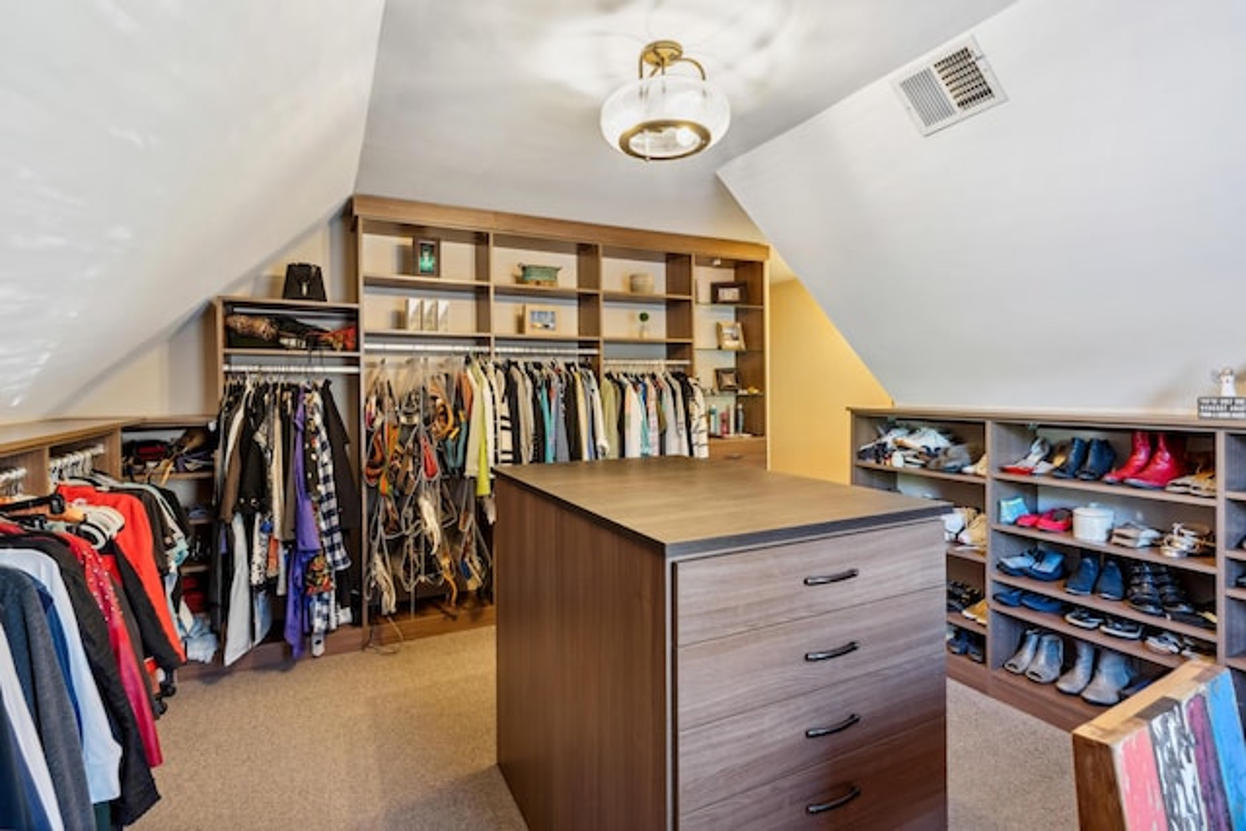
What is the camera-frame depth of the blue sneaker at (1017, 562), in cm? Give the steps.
Opposite edges: (996, 568), (1039, 553)
Real span parallel to the image plane: about 19.6 cm
Apparent span = sqrt((1039 - 996)^2 + (568 - 553)^2) = 46 px
Focal length: about 630 px
Distance from the camera = focal length * real span / apparent span = 630 * 19.6 / 46 = 268.4 cm
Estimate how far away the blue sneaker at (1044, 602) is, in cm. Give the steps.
Opposite edges: (1020, 597), (1063, 610)
Real span parallel to the image plane: about 18.7 cm
Apparent span = sqrt((1063 - 1020)^2 + (610 - 597)^2) = 45 px
Distance from the camera = focal length * real span / apparent span = 630 * 18.7 / 45 = 261.8 cm
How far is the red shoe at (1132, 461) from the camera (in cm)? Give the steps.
Opposite edges: (1148, 432), (1114, 483)
Real span parallel to the image plane: about 23.1 cm
Apparent span = sqrt((1148 - 1114)^2 + (483 - 432)^2) = 61 px
Distance from the camera = focal length * real span / apparent span = 630 * 23.1 / 61 = 238.6 cm
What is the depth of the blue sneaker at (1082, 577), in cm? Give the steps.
Opposite edges: (1090, 554), (1076, 595)
Real span parallel to the image plane: about 17.2 cm
Apparent span = sqrt((1090 - 1076)^2 + (595 - 554)^2) = 43 px
Distance from the camera = focal length * real span / apparent span = 630 * 17.2 / 43 = 252.0 cm
